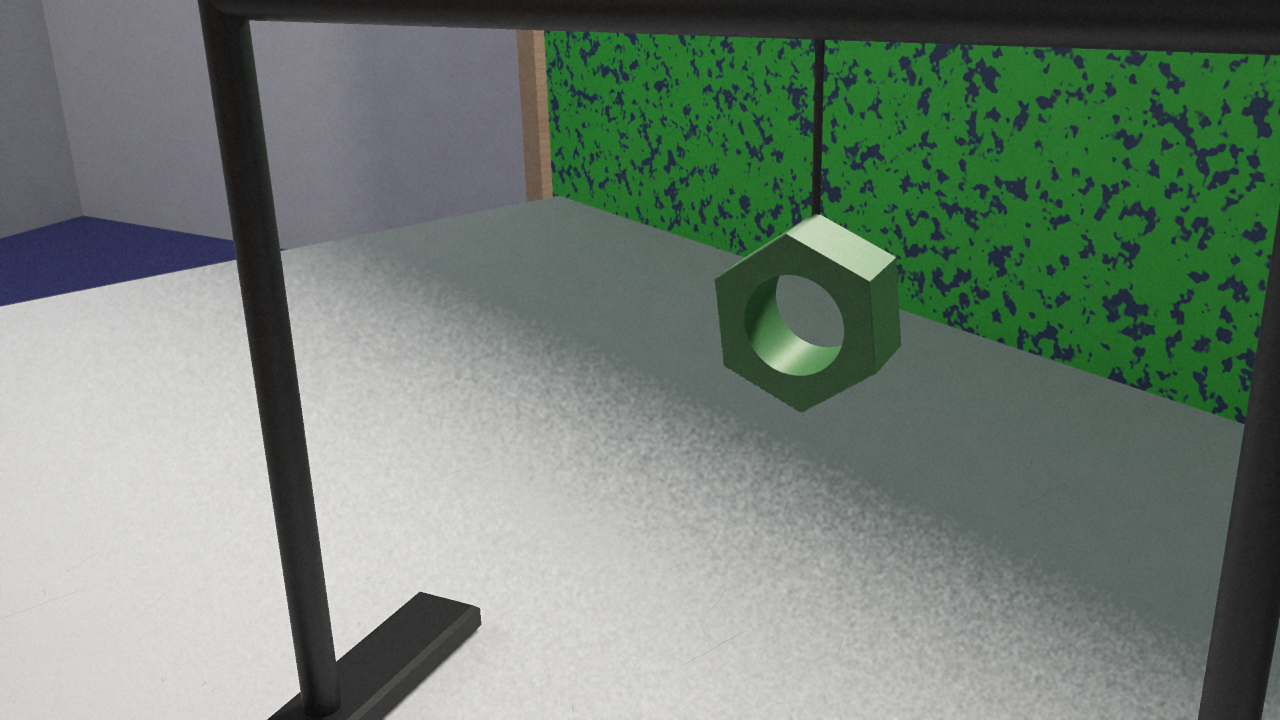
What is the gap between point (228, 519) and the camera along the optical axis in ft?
2.018

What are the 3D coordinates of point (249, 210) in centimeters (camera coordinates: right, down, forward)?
(-11.7, -4.5, 38.3)

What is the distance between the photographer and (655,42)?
102.1cm

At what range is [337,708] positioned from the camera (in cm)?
45.3

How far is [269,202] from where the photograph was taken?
387 millimetres

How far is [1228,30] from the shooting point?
9.86 inches

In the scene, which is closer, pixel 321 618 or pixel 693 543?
pixel 321 618

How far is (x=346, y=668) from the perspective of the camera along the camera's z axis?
47.7cm

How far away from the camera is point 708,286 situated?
929 mm

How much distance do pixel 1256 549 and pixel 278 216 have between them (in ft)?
12.044

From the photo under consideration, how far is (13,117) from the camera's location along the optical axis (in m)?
3.927

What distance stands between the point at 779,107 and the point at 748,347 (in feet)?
2.114

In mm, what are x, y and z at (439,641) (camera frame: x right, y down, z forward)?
(-78, 109, 494)

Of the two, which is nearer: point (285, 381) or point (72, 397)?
point (285, 381)

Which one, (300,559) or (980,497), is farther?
(980,497)

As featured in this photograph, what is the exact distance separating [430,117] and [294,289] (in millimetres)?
2449

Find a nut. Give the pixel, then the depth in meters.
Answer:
(776,346), 0.314 meters

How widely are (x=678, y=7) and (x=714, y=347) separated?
52.1 cm
